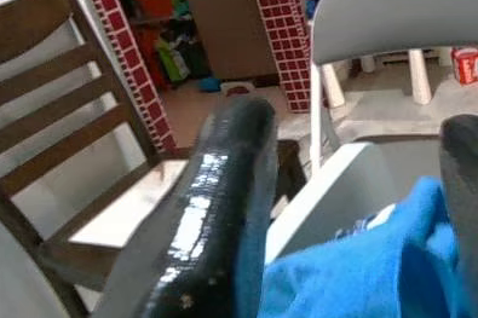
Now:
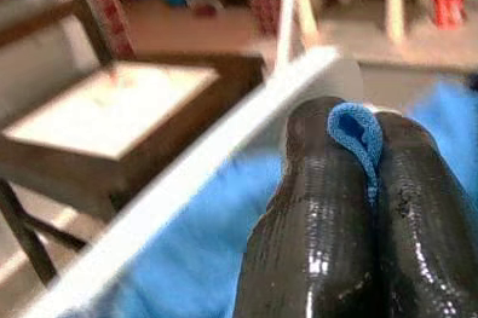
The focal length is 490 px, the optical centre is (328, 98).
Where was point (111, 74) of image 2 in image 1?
[159, 171]
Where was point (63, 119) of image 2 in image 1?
[118, 218]
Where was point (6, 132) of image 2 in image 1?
[70, 237]
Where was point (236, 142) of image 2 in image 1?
[282, 244]
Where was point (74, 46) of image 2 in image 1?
[124, 148]
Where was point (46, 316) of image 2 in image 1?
out of view
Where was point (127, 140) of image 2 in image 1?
hidden
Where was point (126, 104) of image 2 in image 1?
hidden
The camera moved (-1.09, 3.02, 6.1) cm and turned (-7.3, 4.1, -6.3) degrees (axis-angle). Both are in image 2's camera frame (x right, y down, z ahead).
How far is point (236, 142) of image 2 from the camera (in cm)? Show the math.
In image 1: (282, 244)
Lens distortion: small
Without the rotation = (282, 244) rotated by (7.3, -4.1, 6.3) degrees = (236, 172)
Shift in y = 172 - 142 = 30 px
Pixels from centre = 172 - 98 = 74 px
Depth = (focal length * move down - pixels from centre * move ahead) / shift = (490 * 3.02 - 74 * 6.1) / 30 = (1479.8 - 451.4) / 30 = 1028.4 / 30 = 34.3 cm
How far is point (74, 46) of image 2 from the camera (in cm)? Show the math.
In image 1: (124, 148)
Lens distortion: small
Without the rotation = (124, 148) rotated by (7.3, -4.1, 6.3) degrees = (81, 61)
Shift in y = 61 - 46 = 15 px
Pixels from centre = 61 - 98 = -37 px
Depth = (focal length * move down - pixels from centre * move ahead) / shift = (490 * 3.02 - (-37) * 6.1) / 15 = (1479.8 - (-225.7)) / 15 = 1705.5 / 15 = 113.7 cm
